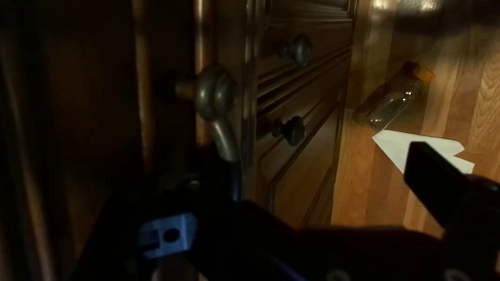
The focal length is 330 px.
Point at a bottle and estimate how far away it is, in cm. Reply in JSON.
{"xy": [387, 101], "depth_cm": 84.3}
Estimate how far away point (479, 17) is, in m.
0.746
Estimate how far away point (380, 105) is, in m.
0.854
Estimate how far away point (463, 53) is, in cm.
77.6
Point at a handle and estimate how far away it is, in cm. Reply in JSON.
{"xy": [292, 130], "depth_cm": 31.8}
